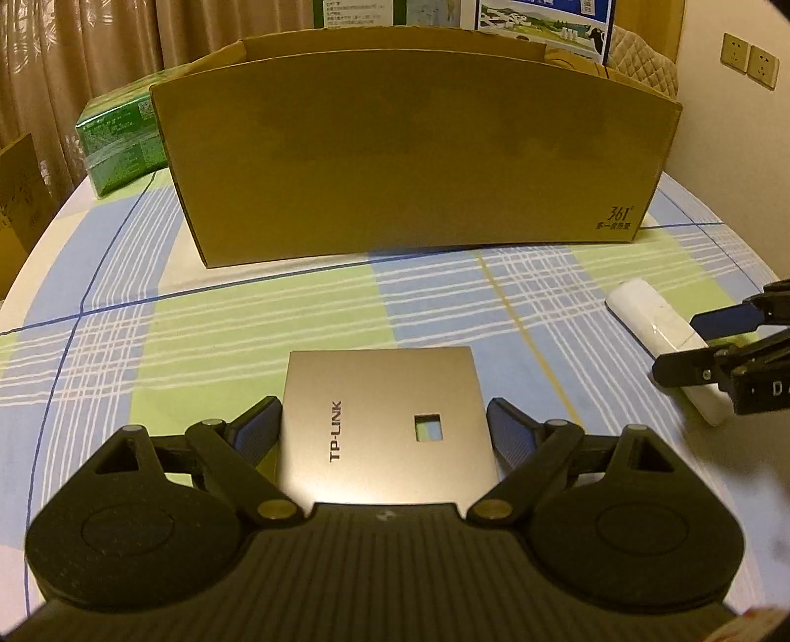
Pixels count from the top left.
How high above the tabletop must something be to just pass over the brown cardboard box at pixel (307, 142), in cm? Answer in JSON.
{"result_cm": 12.7}

